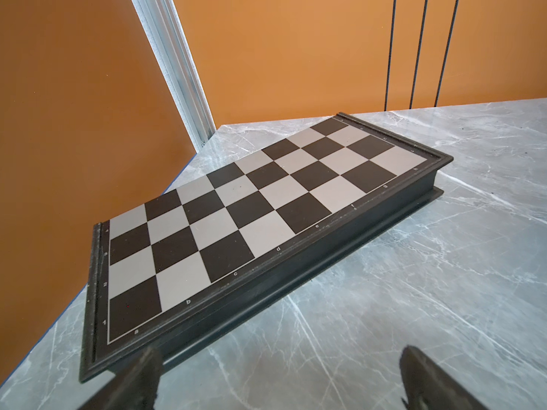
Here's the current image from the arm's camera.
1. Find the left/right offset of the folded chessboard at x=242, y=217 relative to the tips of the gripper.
3.5 centimetres left
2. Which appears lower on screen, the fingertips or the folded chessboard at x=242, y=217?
the fingertips
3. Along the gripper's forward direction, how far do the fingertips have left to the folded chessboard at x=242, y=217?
13.7 centimetres
